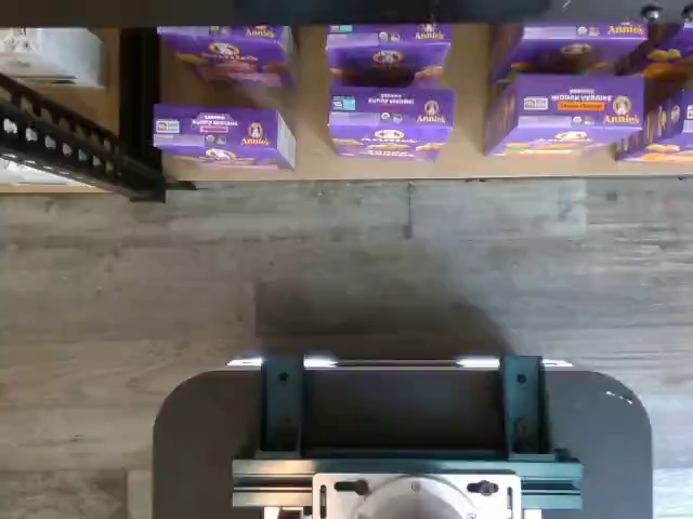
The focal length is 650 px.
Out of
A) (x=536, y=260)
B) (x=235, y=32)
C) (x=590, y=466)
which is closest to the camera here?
(x=590, y=466)

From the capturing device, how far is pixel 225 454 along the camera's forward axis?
679 mm

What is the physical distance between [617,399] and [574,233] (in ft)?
1.273

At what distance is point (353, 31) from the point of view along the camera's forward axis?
720 mm

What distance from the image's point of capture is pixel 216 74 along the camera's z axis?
2.934 ft

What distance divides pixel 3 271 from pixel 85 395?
0.232 metres

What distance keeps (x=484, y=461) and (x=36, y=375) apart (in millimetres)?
753

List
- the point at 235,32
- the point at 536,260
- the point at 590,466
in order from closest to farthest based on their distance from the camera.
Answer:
the point at 590,466, the point at 235,32, the point at 536,260

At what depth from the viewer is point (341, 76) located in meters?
0.842

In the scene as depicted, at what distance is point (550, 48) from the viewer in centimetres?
75.4

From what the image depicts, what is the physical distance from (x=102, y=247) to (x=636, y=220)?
822 mm

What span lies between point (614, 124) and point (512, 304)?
352 millimetres

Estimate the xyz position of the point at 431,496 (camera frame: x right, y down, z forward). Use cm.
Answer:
(6.8, 20.2, 58.7)

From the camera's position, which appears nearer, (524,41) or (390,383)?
(390,383)

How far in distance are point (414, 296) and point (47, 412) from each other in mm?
603

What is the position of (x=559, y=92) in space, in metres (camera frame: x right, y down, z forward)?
(0.223, -0.196, 0.721)

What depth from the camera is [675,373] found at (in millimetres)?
997

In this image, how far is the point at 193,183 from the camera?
1.015 metres

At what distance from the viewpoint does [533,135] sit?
2.518 ft

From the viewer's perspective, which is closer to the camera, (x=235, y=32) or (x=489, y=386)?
(x=489, y=386)

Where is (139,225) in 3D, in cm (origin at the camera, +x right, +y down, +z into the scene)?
(-33.8, -7.2, 102.2)

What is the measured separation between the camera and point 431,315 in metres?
1.008

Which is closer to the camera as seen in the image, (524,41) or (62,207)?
(524,41)
